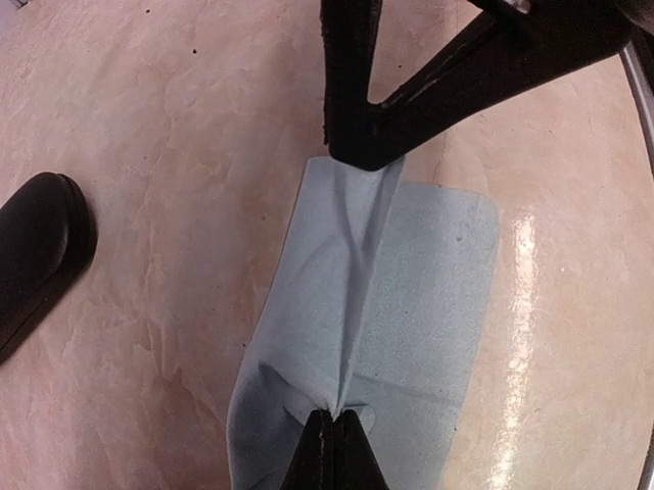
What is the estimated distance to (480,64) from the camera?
0.232 feet

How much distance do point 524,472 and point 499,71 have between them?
0.132m

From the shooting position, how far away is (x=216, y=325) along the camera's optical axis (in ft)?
0.451

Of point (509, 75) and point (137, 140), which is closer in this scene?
point (509, 75)

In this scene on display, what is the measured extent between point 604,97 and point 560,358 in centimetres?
12.4

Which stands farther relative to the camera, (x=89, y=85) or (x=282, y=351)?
(x=89, y=85)

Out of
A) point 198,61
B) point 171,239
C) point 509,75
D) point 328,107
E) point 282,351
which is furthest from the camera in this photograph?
point 198,61

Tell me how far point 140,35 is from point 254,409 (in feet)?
0.793

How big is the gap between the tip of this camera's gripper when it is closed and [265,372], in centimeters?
3.9

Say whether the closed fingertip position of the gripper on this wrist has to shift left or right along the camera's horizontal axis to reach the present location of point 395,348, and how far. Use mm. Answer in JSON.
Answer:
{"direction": "right", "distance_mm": 23}

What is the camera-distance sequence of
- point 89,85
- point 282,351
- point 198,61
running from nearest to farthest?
1. point 282,351
2. point 198,61
3. point 89,85

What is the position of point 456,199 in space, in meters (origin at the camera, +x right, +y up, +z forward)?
(0.049, 0.018, 0.131)

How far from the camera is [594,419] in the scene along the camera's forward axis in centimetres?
10.1

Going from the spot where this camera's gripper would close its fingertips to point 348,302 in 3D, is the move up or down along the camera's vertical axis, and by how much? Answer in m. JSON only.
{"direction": "up", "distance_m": 0.030}

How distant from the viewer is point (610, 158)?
0.122 metres

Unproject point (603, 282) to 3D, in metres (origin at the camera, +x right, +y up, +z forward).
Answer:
(0.108, -0.014, 0.112)

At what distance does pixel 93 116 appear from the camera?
185 millimetres

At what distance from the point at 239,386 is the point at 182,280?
2.01 inches

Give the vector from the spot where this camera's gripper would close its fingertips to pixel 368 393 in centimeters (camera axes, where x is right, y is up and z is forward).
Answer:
(1.3, -0.2, 2.7)

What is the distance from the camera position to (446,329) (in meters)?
0.121

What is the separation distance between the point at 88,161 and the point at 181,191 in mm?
79

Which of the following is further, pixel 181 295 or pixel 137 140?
pixel 137 140

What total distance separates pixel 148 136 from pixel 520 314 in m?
0.191

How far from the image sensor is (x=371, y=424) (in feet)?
0.387

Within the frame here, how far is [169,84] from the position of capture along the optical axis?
0.576ft

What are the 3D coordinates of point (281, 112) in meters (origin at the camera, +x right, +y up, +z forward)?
(-0.021, 0.060, 0.155)

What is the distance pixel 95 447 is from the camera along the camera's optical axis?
13.5 cm
